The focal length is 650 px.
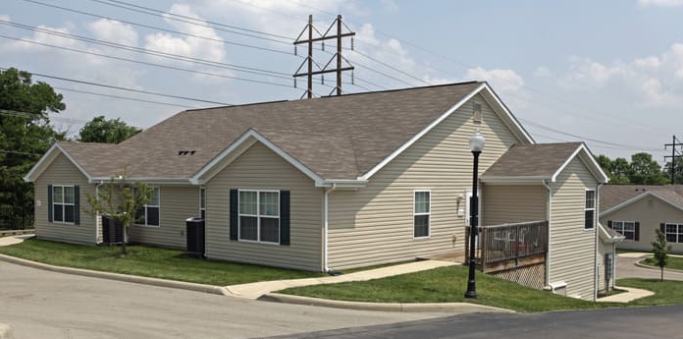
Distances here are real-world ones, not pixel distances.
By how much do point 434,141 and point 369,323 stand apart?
1091 cm

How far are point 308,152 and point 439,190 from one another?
5.38 meters

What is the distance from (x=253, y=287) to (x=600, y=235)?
18349mm

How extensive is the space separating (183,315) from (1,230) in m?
26.9

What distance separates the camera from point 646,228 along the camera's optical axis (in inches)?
1923

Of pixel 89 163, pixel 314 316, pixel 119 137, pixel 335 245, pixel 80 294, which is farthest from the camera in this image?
pixel 119 137

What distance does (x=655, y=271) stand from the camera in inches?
1516

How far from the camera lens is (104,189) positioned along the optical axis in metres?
25.1

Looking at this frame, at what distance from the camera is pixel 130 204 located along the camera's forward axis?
21.7 metres

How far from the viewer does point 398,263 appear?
20.3 meters

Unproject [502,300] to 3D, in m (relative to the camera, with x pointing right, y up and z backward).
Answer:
(3.87, -3.13, -15.65)

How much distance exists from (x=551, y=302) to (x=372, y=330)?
7.06 metres

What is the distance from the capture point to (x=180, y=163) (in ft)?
83.6

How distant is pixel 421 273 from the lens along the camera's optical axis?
719 inches

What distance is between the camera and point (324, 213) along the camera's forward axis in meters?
18.0

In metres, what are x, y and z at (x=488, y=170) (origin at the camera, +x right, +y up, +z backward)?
(5.47, -0.04, -24.35)

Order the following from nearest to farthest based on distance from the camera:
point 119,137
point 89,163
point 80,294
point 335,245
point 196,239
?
point 80,294
point 335,245
point 196,239
point 89,163
point 119,137

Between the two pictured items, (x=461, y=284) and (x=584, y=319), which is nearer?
(x=584, y=319)

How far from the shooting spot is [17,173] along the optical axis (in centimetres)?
3814

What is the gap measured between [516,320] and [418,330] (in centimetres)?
262

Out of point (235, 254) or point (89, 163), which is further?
point (89, 163)

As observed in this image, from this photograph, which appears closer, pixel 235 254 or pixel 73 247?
pixel 235 254

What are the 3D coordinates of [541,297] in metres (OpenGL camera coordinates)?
(5.34, -3.41, -17.46)
